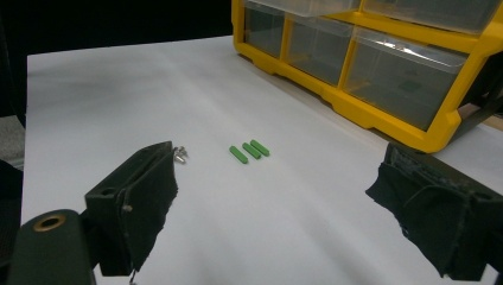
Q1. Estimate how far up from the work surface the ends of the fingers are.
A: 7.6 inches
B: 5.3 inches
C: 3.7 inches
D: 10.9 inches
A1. C

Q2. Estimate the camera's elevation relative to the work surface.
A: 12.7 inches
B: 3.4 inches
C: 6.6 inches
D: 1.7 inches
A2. C

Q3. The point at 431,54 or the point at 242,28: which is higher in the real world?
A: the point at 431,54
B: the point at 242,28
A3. A

